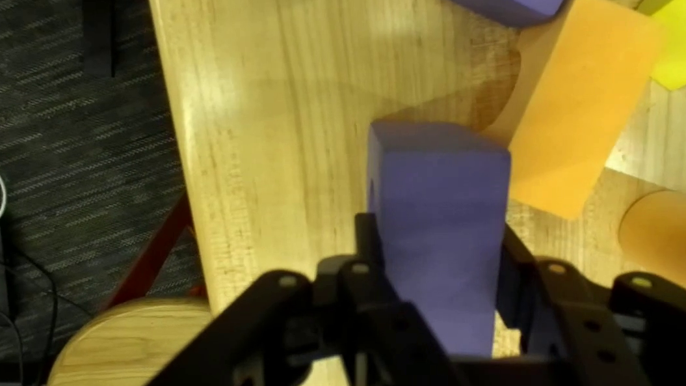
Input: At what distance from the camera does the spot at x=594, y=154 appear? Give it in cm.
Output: That's 18.2cm.
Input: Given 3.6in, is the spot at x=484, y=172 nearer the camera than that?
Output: no
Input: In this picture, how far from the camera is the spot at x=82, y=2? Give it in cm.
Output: Close to 103.8cm.
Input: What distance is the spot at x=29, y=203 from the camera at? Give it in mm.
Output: It's 1138mm away.
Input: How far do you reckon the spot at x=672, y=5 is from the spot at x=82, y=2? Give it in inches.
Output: It comes to 45.4in.
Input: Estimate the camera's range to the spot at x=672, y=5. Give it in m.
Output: The camera is 0.182m from the spot at x=672, y=5.
